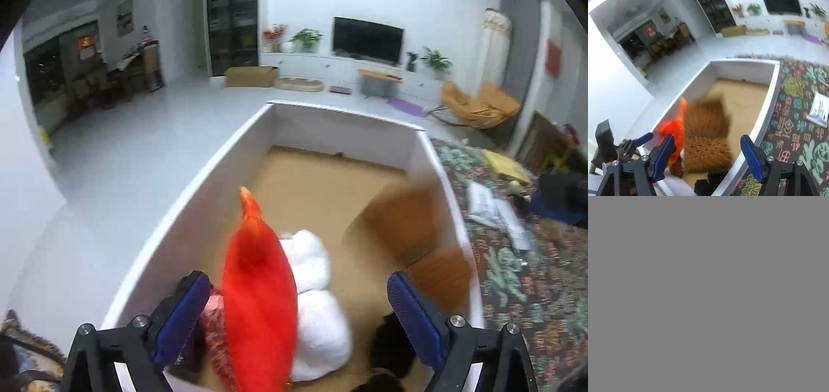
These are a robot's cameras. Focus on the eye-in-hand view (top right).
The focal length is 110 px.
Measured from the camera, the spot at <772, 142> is 9.5 inches away.
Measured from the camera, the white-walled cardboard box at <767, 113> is 8.2 inches away.
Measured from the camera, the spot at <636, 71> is 105.8 inches away.
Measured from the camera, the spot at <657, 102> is 72.7 inches away.
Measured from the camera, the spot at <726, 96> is 16.7 inches away.
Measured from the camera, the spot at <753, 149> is 3.2 inches away.
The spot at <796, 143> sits 8.0 inches from the camera.
